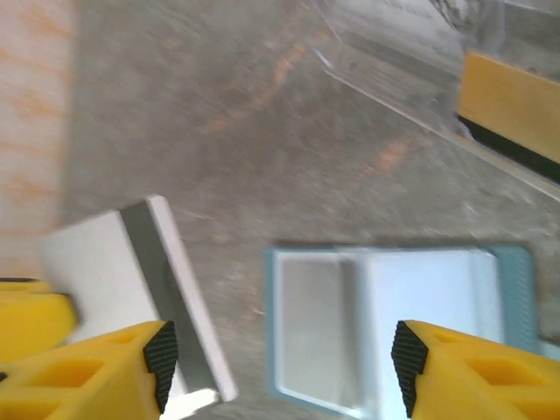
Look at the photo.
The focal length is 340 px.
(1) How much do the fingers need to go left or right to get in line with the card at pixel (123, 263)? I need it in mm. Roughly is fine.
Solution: left 63
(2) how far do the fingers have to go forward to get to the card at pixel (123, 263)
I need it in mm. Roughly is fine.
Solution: 42
